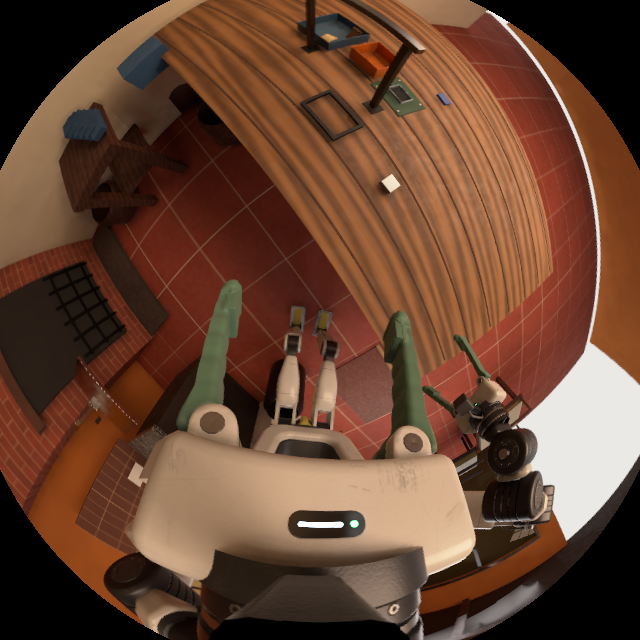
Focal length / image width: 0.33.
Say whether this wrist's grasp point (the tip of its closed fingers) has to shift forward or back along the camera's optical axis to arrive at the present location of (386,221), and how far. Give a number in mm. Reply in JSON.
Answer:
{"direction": "forward", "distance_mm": 412}

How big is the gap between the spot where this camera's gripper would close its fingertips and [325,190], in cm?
52.7

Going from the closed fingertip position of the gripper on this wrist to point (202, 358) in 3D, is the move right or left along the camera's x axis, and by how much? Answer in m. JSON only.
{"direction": "left", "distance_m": 0.053}

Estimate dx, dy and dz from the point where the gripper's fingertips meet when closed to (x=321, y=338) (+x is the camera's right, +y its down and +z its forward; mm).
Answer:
(12, 115, 1063)

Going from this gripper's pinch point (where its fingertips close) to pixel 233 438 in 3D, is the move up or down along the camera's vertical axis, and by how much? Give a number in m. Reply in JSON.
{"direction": "down", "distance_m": 0.047}

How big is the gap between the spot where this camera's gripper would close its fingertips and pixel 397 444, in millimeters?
126

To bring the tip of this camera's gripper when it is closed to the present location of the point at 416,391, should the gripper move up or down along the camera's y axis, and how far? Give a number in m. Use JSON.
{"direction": "down", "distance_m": 0.045}

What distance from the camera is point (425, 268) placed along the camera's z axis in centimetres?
65.3

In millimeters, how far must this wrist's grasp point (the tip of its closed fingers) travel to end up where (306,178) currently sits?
541

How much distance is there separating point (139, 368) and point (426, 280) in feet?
9.046

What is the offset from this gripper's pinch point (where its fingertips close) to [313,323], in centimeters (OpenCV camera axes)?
(-4.7, 3.4, 147.3)

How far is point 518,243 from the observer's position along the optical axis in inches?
23.53

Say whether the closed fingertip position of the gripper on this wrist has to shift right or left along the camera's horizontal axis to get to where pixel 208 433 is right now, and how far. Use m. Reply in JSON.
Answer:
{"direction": "left", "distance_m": 0.034}

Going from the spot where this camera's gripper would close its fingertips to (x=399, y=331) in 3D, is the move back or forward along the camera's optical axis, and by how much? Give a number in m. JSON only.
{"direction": "back", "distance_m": 0.027}

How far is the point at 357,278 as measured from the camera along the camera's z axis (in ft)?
2.179

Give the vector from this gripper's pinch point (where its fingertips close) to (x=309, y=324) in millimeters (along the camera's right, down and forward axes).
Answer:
(-79, 42, 1476)

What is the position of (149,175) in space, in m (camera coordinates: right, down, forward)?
(-1.397, -1.184, 1.050)

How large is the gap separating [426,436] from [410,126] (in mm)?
810

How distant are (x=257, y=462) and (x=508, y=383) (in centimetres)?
361.7

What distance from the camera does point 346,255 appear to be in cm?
63.3
